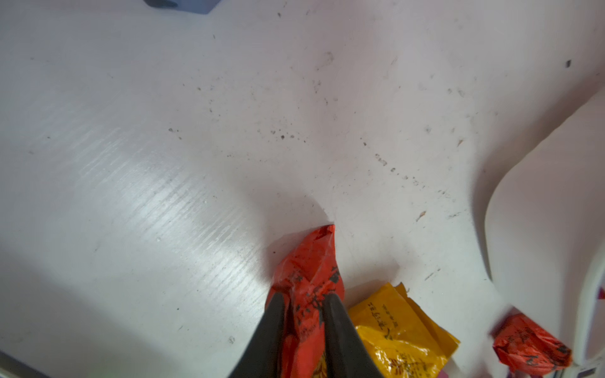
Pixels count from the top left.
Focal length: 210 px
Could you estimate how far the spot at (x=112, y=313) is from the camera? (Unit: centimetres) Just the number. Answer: 12.0
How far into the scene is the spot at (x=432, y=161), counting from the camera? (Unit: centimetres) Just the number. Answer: 16.3
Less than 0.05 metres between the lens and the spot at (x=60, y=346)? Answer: no
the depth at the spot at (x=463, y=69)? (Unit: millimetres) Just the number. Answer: 156
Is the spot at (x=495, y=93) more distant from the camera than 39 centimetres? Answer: no
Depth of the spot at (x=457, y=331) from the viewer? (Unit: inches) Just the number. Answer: 8.3
